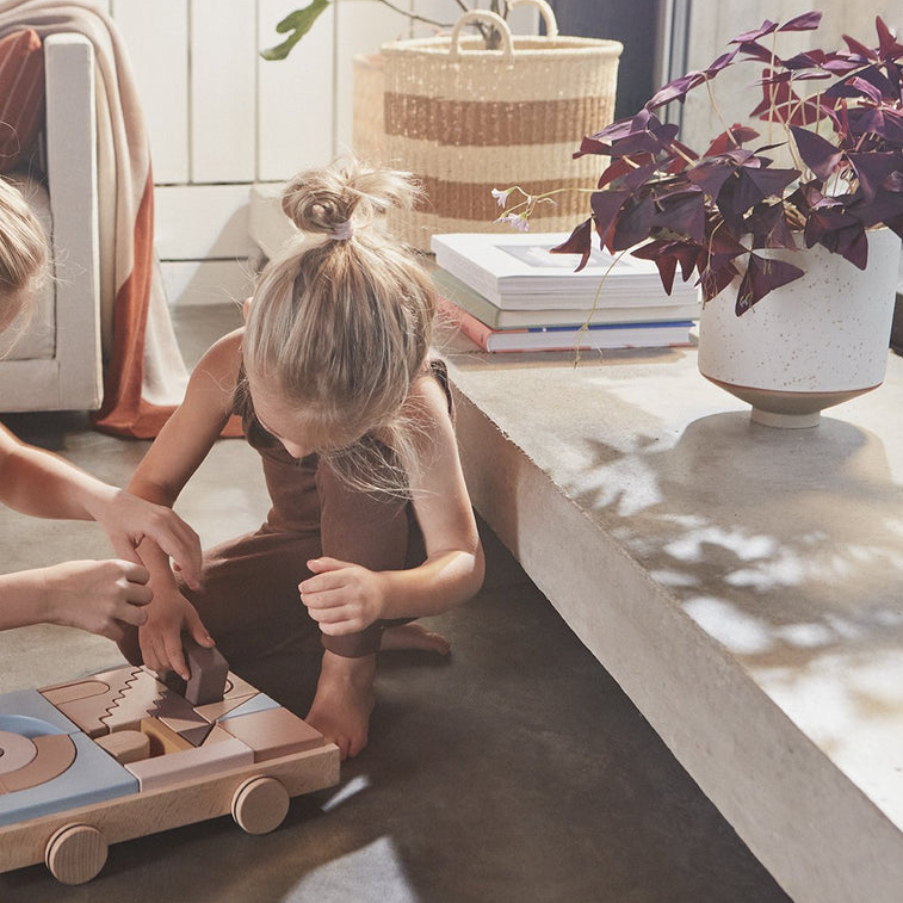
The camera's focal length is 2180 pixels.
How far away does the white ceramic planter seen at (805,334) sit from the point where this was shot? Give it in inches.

Approx. 82.0 in.

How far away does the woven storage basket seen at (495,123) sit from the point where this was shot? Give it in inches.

Approx. 117.2 in.

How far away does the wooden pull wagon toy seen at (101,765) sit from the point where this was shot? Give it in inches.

Approx. 78.5 in.

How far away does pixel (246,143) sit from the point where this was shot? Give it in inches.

Approx. 170.9 in.

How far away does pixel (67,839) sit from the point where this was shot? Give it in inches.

Approx. 75.3 in.

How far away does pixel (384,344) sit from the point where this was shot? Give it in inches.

Approx. 78.6 in.

